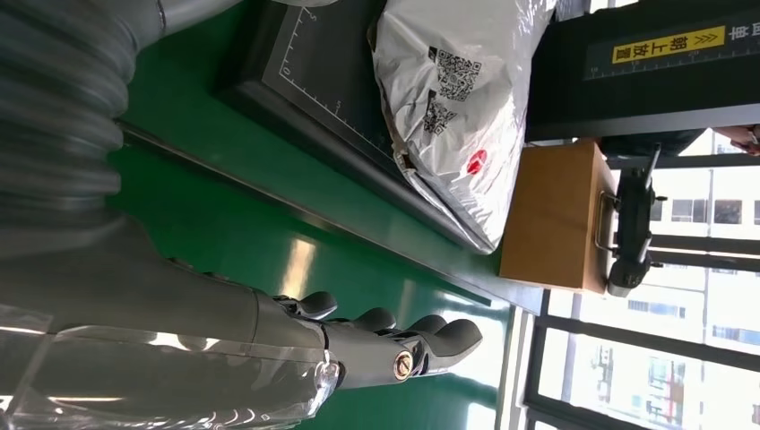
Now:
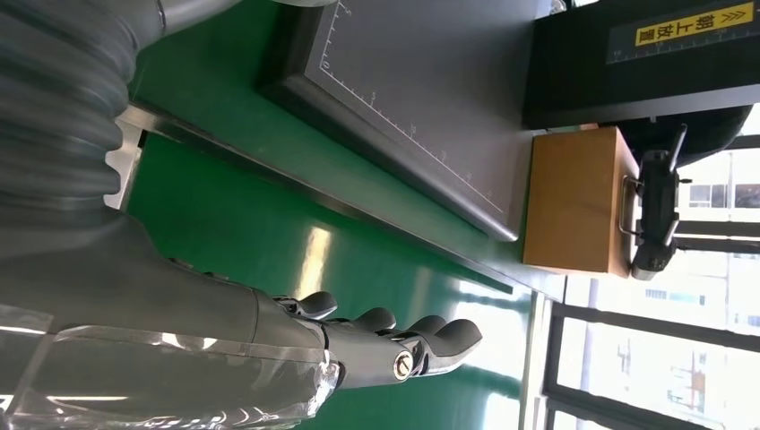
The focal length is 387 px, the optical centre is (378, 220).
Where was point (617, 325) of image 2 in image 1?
[598, 337]
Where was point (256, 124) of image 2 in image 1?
[212, 130]
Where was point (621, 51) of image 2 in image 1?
[598, 68]
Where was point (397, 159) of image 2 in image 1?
[364, 169]
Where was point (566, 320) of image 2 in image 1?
[549, 330]
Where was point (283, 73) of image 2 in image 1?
[240, 78]
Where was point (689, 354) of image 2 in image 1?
[668, 365]
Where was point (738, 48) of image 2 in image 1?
[710, 71]
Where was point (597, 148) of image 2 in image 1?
[575, 163]
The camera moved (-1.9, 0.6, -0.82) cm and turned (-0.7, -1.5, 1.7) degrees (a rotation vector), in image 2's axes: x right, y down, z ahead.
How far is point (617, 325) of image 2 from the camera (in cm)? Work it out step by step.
Same point in image 1: (598, 337)
Lens distortion: small
Without the rotation = (598, 337) rotated by (0.7, 1.5, -1.7) degrees = (614, 327)
Shift in x = 614 - 617 = -3 px, too small to triangulate
Depth by eye ≈ 270.4 cm
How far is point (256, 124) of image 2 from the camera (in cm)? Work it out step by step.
Same point in image 1: (212, 130)
Lens distortion: small
Without the rotation = (212, 130) rotated by (0.7, 1.5, -1.7) degrees = (221, 131)
Shift in x = 221 - 256 = -35 px
Pixels from centre = 221 - 378 = -157 px
Depth = (focal length × move right - pixels from centre × move ahead) / shift = (387 × (-1.9) - (-157) × (-0.82)) / (-35) = (-735.3 - 128.74) / (-35) = -864.04 / (-35) = 24.7 cm
